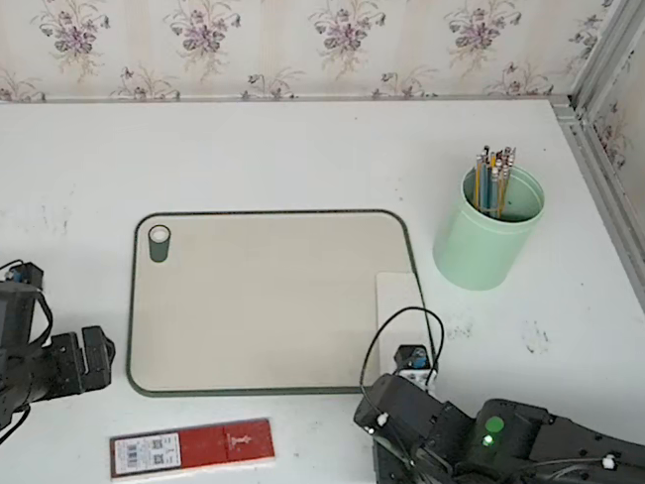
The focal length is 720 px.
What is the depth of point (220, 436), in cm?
85.8
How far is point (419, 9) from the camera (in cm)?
115.0
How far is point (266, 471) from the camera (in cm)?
84.4
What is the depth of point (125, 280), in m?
1.011
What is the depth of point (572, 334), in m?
0.963
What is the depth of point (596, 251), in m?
1.049
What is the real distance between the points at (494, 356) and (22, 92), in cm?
85.2
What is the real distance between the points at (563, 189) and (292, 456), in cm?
61.1
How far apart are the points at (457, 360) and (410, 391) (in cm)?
31.5
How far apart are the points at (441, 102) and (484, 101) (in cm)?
7.8
